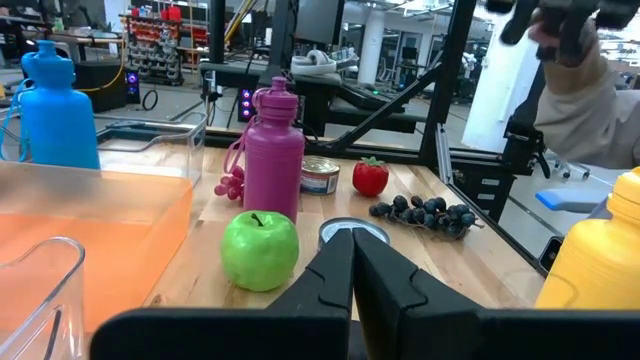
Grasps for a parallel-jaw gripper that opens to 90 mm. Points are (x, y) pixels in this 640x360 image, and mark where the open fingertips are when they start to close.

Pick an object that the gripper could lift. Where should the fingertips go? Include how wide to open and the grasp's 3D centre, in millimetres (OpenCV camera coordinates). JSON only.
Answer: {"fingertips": [[216, 240], [303, 246]], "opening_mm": 86, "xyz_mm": [-62, 61, 323]}

